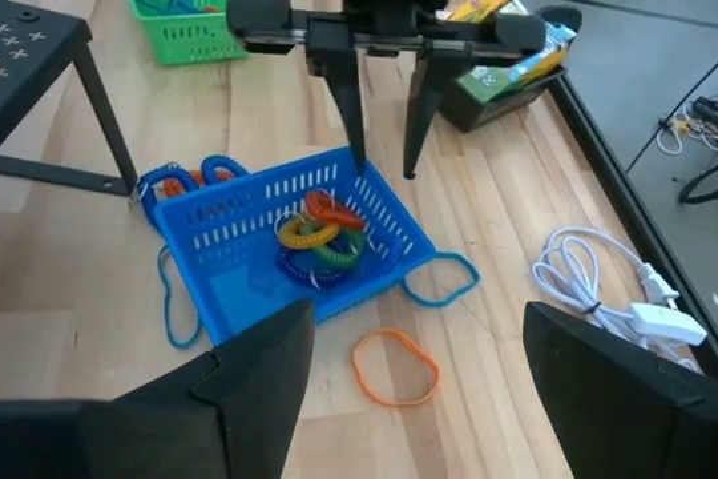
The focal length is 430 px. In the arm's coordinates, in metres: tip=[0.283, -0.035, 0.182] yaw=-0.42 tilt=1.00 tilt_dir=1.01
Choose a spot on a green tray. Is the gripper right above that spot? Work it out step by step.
Green tray: at (192, 39)
Where the gripper would land: (336, 453)
Offset right in the image ≈ -0.165 m
Offset up in the image ≈ 0.342 m
Image right, in the arm's axes = (cos(yaw), sin(yaw)) = (cos(-0.42), sin(-0.42)) = (0.913, -0.408)
Image up, in the arm's axes = (-sin(yaw), cos(yaw)) = (0.408, 0.913)
Move = offset right × image right + offset up × image up = -0.165 × (0.913, -0.408) + 0.342 × (0.408, 0.913) = (-0.011, 0.380) m
Target = tip + move = (0.283, -0.035) + (-0.011, 0.380) = (0.272, 0.345) m
Distance to move = √((-0.011)² + 0.380²) = 0.380 m
Lined up (within 0.02 m)? 0.380 ≥ 0.02, so no
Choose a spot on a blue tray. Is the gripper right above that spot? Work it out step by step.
Blue tray: at (214, 220)
Where the gripper would land: (336, 453)
Offset right in the image ≈ -0.098 m
Offset up in the image ≈ 0.139 m
Image right, in the arm's axes = (cos(yaw), sin(yaw)) = (cos(-0.42), sin(-0.42)) = (0.913, -0.408)
Image up, in the arm's axes = (-sin(yaw), cos(yaw)) = (0.408, 0.913)
Move = offset right × image right + offset up × image up = -0.098 × (0.913, -0.408) + 0.139 × (0.408, 0.913) = (-0.033, 0.167) m
Target = tip + move = (0.283, -0.035) + (-0.033, 0.167) = (0.250, 0.132) m
Distance to move = √((-0.033)² + 0.167²) = 0.170 m
Lined up (within 0.02 m)? 0.170 ≥ 0.02, so no
